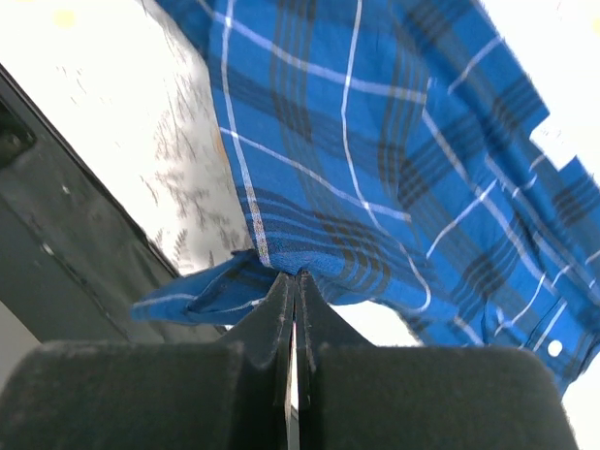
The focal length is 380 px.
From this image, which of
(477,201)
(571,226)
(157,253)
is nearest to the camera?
(157,253)

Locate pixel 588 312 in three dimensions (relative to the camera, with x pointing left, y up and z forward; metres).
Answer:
(-0.310, -0.094, 0.404)

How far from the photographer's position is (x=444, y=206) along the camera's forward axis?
372mm

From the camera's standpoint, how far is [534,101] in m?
0.397

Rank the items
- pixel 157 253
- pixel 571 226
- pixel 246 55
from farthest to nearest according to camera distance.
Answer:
pixel 571 226
pixel 157 253
pixel 246 55

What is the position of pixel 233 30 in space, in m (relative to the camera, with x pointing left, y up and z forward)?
(0.052, 0.152, 0.298)

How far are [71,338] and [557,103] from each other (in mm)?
543

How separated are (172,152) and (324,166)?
0.136 meters

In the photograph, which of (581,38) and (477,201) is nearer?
(477,201)

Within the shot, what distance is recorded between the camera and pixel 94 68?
322mm

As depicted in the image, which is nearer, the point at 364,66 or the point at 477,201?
the point at 364,66

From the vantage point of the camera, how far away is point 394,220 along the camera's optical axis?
337mm

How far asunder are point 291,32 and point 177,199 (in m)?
0.172

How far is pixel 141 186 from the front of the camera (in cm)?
33.2

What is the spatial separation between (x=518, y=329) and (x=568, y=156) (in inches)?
7.54

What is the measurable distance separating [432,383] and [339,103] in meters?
0.325

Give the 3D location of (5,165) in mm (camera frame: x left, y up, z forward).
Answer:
(242, 49, 309)

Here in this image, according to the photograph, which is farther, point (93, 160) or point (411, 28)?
point (411, 28)

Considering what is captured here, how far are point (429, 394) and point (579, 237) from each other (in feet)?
1.604

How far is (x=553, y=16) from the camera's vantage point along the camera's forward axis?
0.415 meters

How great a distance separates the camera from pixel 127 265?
331 mm

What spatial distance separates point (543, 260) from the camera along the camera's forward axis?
15.83 inches

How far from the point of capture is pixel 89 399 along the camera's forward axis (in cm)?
3.1
